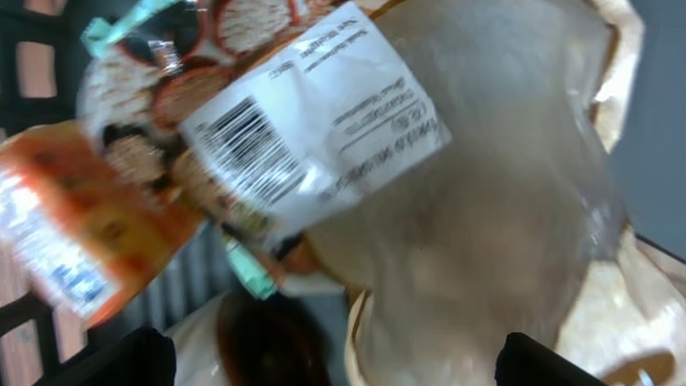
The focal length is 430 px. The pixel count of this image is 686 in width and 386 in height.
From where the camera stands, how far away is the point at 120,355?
0.253 ft

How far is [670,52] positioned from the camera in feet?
0.52

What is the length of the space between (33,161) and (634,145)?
0.658 feet

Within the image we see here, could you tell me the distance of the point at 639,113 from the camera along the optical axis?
0.16 metres

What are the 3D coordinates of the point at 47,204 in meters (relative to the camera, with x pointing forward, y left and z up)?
(0.105, 0.076, -0.003)

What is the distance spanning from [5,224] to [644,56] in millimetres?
214

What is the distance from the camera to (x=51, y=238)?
10.6 cm

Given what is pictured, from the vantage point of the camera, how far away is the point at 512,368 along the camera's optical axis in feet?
0.30

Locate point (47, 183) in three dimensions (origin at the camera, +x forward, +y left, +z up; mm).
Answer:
(107, 76, 2)

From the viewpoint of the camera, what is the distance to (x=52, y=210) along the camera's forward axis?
10.6 cm

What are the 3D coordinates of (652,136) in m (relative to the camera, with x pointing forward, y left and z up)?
(0.164, -0.118, 0.021)

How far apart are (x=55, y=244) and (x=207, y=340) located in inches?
2.37

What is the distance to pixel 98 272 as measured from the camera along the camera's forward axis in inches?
4.21

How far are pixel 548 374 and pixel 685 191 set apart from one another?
0.446 ft

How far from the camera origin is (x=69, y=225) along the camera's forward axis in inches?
4.18

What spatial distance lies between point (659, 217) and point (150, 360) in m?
0.19

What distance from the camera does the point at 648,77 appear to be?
0.16 metres
